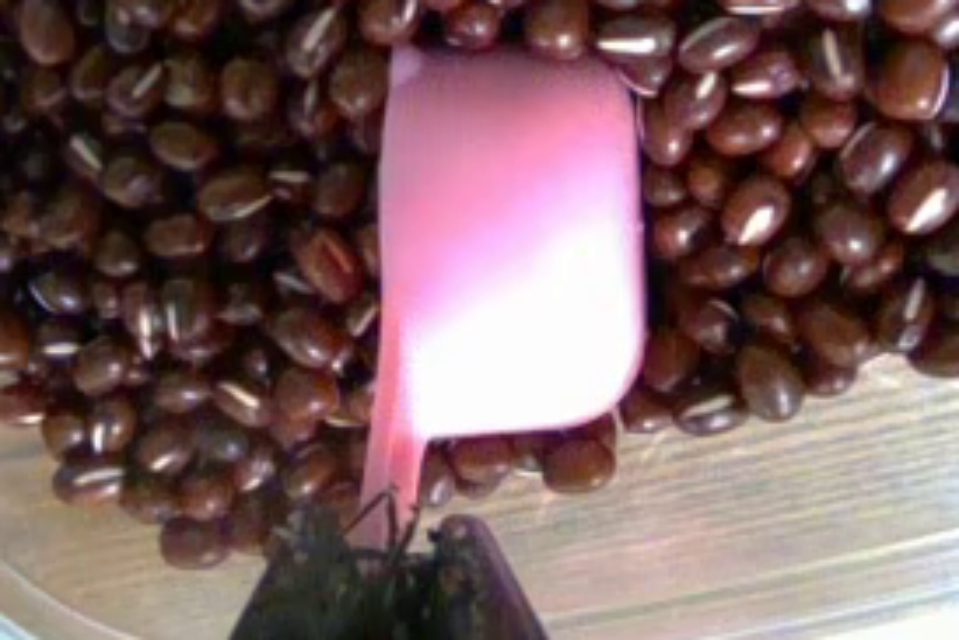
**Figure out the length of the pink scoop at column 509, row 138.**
approximately 1.4 inches

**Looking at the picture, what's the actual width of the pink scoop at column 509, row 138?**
approximately 1.0 inches

